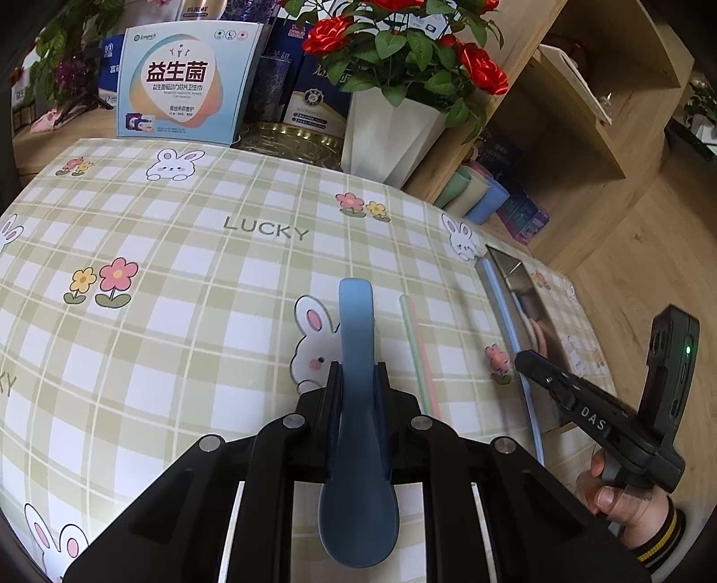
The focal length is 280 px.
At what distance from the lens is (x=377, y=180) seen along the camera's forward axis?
0.437m

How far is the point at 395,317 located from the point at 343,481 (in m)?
0.197

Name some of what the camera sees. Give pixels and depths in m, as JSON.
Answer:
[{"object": "blue spoon", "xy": [356, 403], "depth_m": 0.107}, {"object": "table", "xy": [179, 268], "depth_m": 0.205}]

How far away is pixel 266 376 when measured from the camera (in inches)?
7.36

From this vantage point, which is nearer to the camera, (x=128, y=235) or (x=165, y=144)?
(x=128, y=235)

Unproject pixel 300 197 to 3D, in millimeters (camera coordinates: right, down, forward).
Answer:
(-72, -129, 332)

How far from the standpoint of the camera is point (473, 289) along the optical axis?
365mm

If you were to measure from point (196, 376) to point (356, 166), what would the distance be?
1.303ft

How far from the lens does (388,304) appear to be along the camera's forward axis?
27.8cm

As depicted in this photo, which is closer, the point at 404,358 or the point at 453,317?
the point at 404,358

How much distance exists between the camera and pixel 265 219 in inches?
11.17

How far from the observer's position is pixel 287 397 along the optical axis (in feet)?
0.605

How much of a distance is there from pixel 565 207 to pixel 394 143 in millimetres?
525

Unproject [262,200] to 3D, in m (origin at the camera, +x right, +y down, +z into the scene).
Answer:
(-0.112, -0.117, 0.302)

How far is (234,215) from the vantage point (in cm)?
27.0

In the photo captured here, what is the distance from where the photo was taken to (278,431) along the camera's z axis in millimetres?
72

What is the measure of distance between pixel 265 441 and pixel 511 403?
29.3 centimetres

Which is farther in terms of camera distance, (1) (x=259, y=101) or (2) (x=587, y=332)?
(2) (x=587, y=332)
